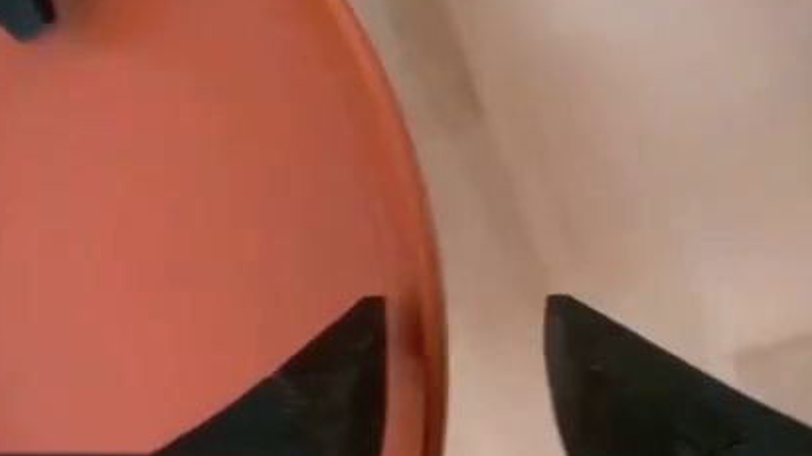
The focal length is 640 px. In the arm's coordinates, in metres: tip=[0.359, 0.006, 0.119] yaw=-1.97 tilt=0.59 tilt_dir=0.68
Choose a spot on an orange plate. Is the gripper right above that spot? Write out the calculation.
Orange plate: pixel (103, 204)
Where the gripper would land: (640, 231)
Offset right in the image ≈ -0.100 m
Offset up in the image ≈ 0.014 m
Image right, in the arm's axes = (cos(yaw), sin(yaw)) = (cos(-1.97), sin(-1.97)) = (-0.389, -0.921)
Image up, in the arm's axes = (-sin(yaw), cos(yaw)) = (0.921, -0.389)
Move = offset right · image right + offset up · image up = -0.100 · (-0.389, -0.921) + 0.014 · (0.921, -0.389) = (0.052, 0.087) m
Target = tip + move = (0.359, 0.006) + (0.052, 0.087) = (0.411, 0.093) m
Length of the move = √(0.052² + 0.087²) = 0.101 m
Lined up (within 0.02 m)? 0.101 ≥ 0.02, so no
